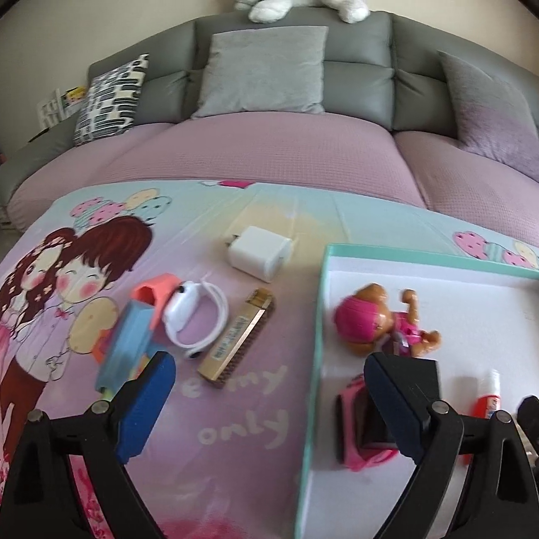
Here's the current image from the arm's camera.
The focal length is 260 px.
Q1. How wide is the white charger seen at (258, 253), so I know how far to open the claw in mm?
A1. 51 mm, roughly.

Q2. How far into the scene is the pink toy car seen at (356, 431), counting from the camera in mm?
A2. 121 mm or so.

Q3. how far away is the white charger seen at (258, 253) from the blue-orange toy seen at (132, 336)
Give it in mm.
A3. It's about 124 mm.

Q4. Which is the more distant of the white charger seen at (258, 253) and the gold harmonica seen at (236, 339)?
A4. The white charger is the farther one.

